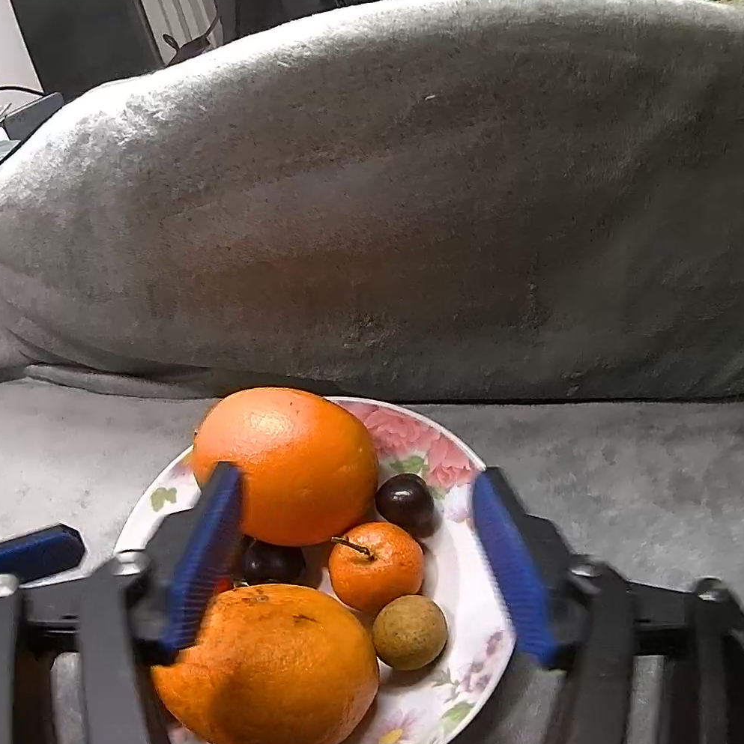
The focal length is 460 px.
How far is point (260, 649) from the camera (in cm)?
10.8
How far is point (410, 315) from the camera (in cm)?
21.1
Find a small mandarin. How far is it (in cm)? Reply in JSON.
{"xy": [377, 567], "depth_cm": 15.5}
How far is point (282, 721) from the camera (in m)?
0.095
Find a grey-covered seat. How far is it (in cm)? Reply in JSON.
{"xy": [688, 483], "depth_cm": 16.7}
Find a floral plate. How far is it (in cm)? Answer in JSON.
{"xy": [455, 461], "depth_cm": 18.5}
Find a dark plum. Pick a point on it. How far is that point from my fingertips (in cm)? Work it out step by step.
Where the fingertips would meet: at (357, 483), depth ≈ 12.9 cm
Dark plum: at (404, 503), depth ≈ 17.4 cm
Forward = object depth - fingertip depth = 17.4 - 12.9 = 4.5 cm
Right of the fingertips ≈ 1.9 cm
Down from the fingertips ≈ 2.1 cm
Straight-line distance = √(forward² + right² + down²) = √(4.5² + 1.9² + 2.1²) = 5.3 cm
